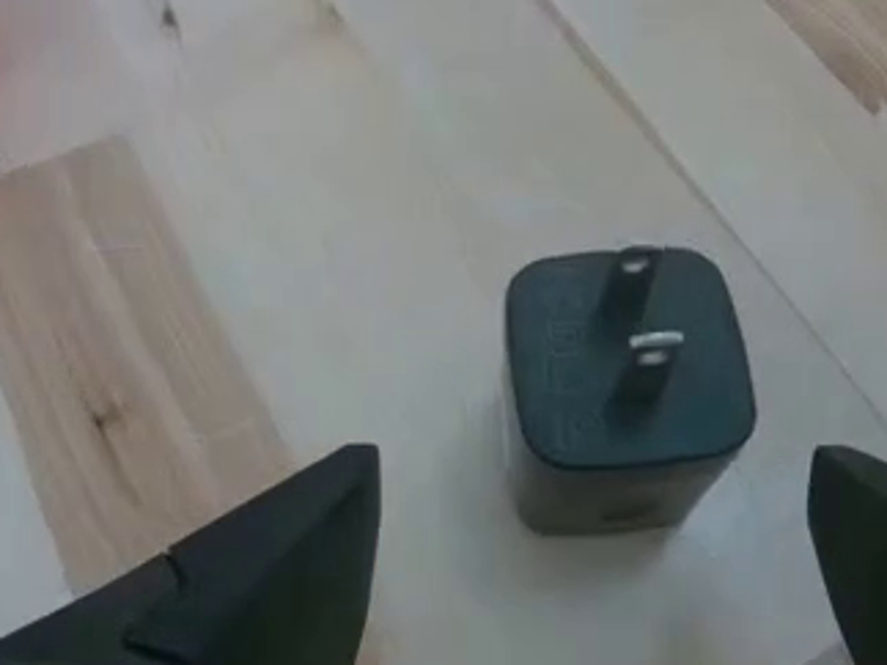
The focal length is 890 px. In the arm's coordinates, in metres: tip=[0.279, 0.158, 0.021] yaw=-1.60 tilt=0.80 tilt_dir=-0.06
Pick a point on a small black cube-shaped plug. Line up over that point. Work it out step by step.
Small black cube-shaped plug: at (632, 386)
Where the gripper would land: (590, 494)
Error right in the image ~ 0.005 m
Error up in the image ~ 0.011 m
Image right, in the arm's axes = (cos(yaw), sin(yaw)) = (cos(-1.60), sin(-1.60)) = (-0.029, -1.000)
Image up, in the arm's axes = (-sin(yaw), cos(yaw)) = (1.000, -0.029)
Move = error right * image right + error up * image up = 0.005 * (-0.029, -1.000) + 0.011 * (1.000, -0.029) = (0.011, -0.005) m
Goal = tip + move = (0.279, 0.158) + (0.011, -0.005) = (0.290, 0.153) m
Length of the move = sqrt(0.011**2 + (-0.005)**2) = 0.012 m
Lined up to begin with (within 0.02 m)? 0.012 < 0.02, so yes
